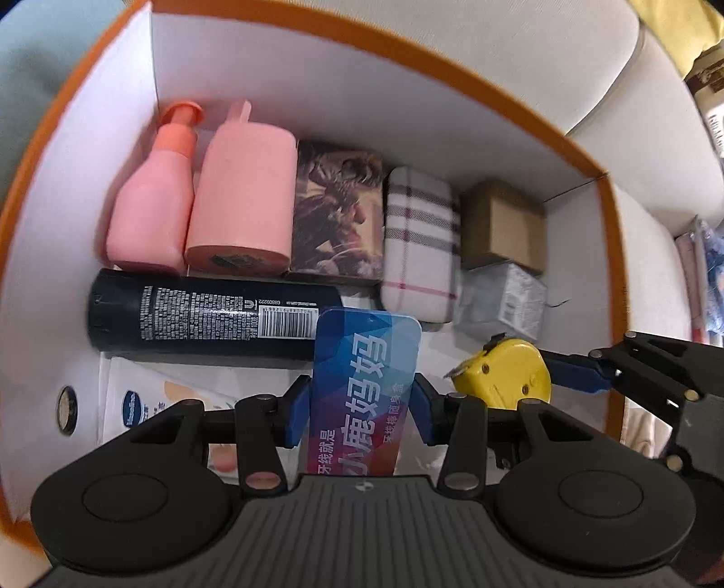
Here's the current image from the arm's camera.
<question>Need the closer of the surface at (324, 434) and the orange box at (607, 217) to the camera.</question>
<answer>surface at (324, 434)</answer>
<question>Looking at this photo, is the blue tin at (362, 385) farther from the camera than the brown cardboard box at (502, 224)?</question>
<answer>no</answer>
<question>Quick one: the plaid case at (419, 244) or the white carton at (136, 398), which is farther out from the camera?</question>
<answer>plaid case</answer>
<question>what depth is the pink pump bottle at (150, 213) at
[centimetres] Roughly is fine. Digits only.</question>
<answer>14</answer>
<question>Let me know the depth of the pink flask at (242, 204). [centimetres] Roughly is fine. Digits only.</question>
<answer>16</answer>
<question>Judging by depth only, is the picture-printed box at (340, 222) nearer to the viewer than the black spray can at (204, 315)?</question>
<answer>no</answer>
